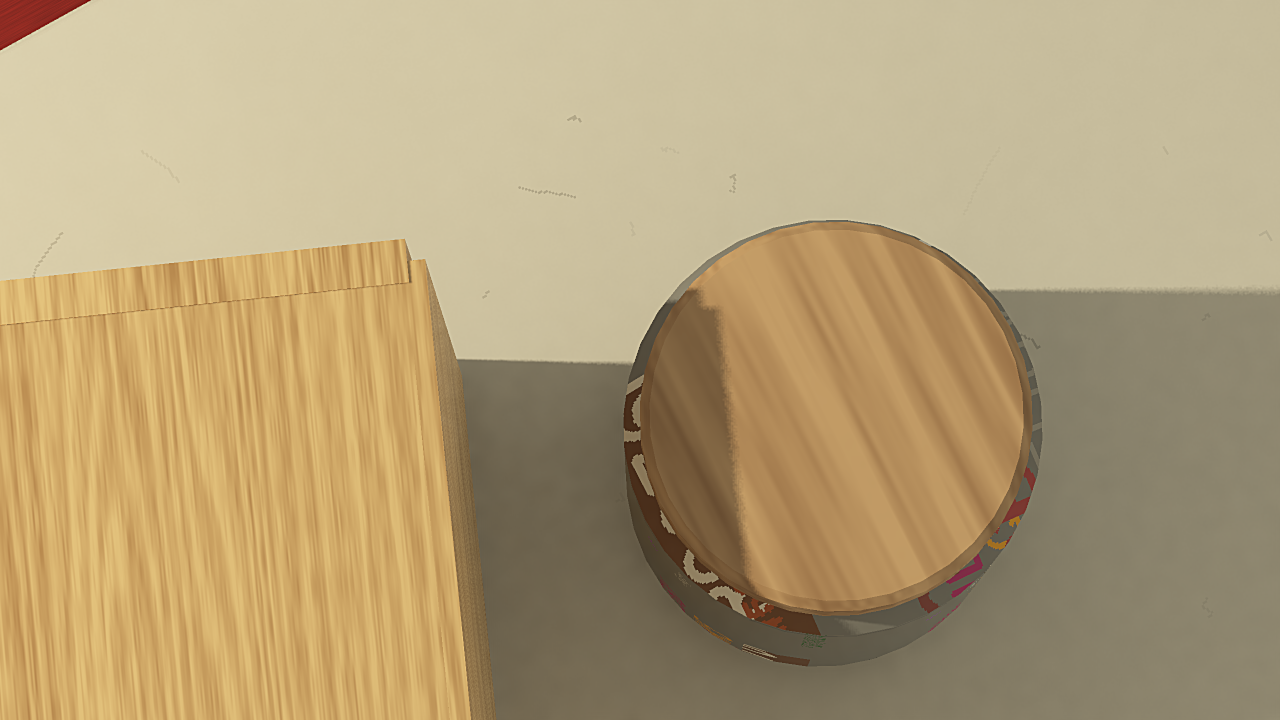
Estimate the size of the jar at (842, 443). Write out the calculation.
True size ~ 8.6 cm
Opposite edges: (624, 443), (1041, 443)
Size in pixels = 1041 - 624 = 417 px
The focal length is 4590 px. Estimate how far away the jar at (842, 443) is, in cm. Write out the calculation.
Distance from the camera = focal length * true size / size in pixels = 4590 * 8.6 / 417 = 94.7 cm
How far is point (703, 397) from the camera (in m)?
0.93
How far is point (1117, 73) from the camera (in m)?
1.06
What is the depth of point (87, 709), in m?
0.87
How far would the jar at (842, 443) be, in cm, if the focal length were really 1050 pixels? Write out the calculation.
Distance from the camera = focal length * true size / size in pixels = 1050 * 8.6 / 417 = 21.7 cm
